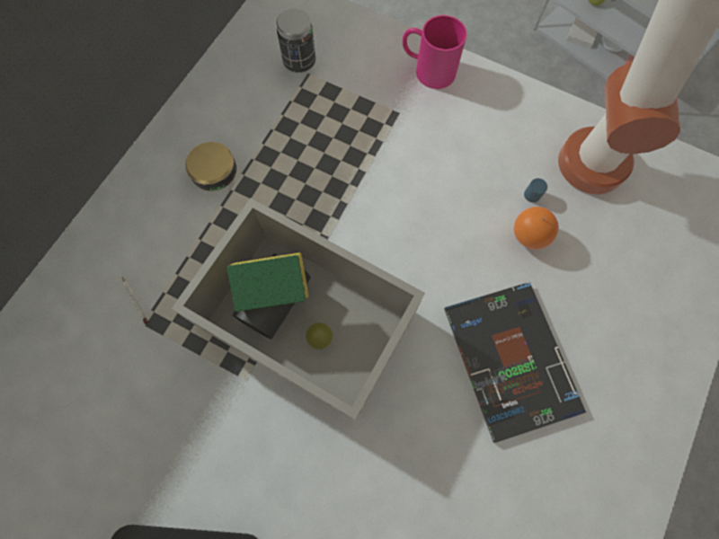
Q: Find the distance between the cylinder at x=536, y=189 and point x=652, y=39. I need it in cm. Roughly is fine. Answer in JSON.
A: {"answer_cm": 29}
Q: Distance of the sponge at x=268, y=282 from the lens in cm? Roughly is fine. Answer in JSON.
A: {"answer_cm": 71}
Q: What's the distance from my viewpoint to the ball at x=319, y=336 in cm? Roughly is fine. Answer in JSON.
A: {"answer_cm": 76}
Q: Need depth of the jar at x=296, y=40 from the camera. I need it in cm. Roughly is fine. Answer in JSON.
A: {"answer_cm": 89}
Q: Depth to the cylinder at x=536, y=189, please. I need it in cm. Roughly is fine. Answer in JSON.
A: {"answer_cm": 86}
Q: closer to camera: point x=321, y=120 or point x=355, y=374? Answer in JSON.
A: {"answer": "point x=355, y=374"}
